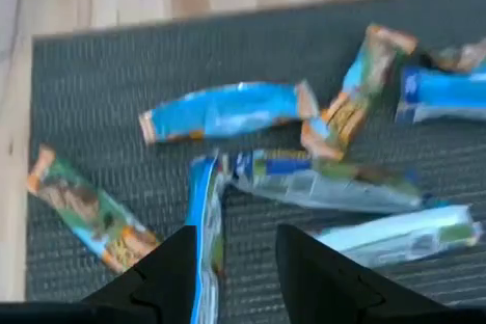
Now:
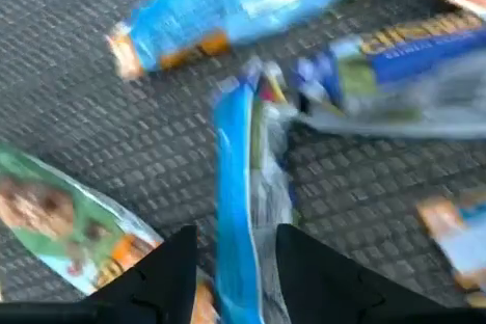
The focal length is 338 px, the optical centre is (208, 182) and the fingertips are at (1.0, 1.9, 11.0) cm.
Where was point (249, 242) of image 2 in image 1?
[199, 235]
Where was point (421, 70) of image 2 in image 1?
[288, 171]
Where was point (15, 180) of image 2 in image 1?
[67, 182]
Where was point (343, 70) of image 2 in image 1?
[254, 163]
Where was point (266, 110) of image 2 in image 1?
[217, 174]
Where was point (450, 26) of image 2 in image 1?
[300, 156]
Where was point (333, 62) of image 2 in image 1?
[251, 158]
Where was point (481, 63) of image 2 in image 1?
[312, 175]
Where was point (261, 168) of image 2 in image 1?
[211, 203]
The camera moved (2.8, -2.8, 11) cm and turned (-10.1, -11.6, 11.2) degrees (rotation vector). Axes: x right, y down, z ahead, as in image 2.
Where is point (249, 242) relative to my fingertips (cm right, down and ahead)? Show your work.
In image 1: (199, 235)
Lens distortion: small
Corrected for the turn = (199, 235) rotated by (10.1, 11.6, -11.2) degrees = (272, 170)
Parallax in y = 170 − 242 = -72 px
Pixels from centre = 170 − 182 = -12 px
Depth = (focal length × move down − pixels from centre × move ahead) / parallax = (338 × (-2.8) − (-12) × 11) / (-72) = (-946.4 − (-132)) / (-72) = -814.4 / (-72) = 11.3 cm
Right of the camera = (x − centre x) × depth / focal length = (249 − 208) × 11.3 / 338 = 1.4 cm
Down from the camera = (y − centre y) × depth / focal length = (242 − 182) × 11.3 / 338 = 2.0 cm
From the fingertips = (right, down, depth) − fingertips = (1.4, 2.0, 11.3) − (1.0, 1.9, 11.0) = (0.4, 0.1, 0.3) cm
Between the fingers? yes
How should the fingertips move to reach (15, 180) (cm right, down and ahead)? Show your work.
In image 1: (67, 182)
Lens distortion: small
Corrected for the turn = (67, 182) rotated by (10.1, 11.6, -11.2) degrees = (138, 144)
Parallax in x = 138 − 15 = 123 px
Pixels from centre = 138 − 208 = -70 px
Depth = (focal length × move right − pixels from centre × move ahead) / parallax = (338 × 2.8 − (-70) × 11) / 123 = (946.4 − (-770)) / 123 = 1716.4 / 123 = 14.0 cm
Right of the camera = (x − centre x) × depth / focal length = (15 − 208) × 14.0 / 338 = -8.0 cm
Down from the camera = (y − centre y) × depth / focal length = (180 − 182) × 14.0 / 338 = -0.1 cm
From the fingertips = (right, down, depth) − fingertips = (-8.0, -0.1, 14.0) − (1.0, 1.9, 11.0) = (-9.0, -2.0, 3.0) cm
Between the fingers? no
